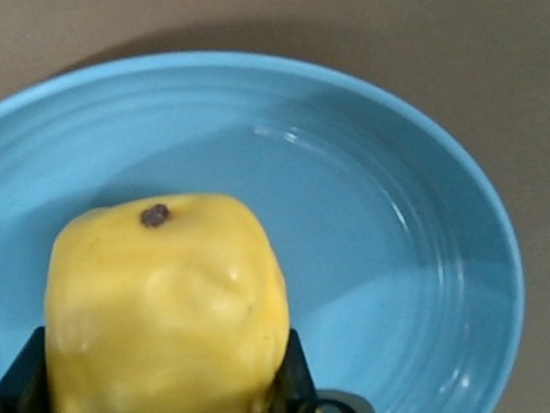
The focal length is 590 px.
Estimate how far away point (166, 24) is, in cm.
15.5
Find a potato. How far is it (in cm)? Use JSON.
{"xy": [166, 300], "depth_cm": 12.5}
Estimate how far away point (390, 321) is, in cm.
19.4
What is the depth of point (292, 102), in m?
0.158
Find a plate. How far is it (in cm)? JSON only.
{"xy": [386, 220], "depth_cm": 17.8}
